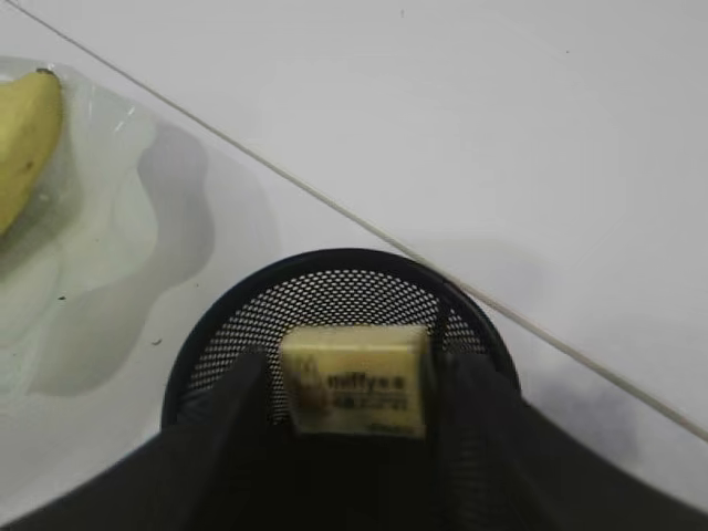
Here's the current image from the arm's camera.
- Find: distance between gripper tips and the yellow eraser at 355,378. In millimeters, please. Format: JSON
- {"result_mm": 11}
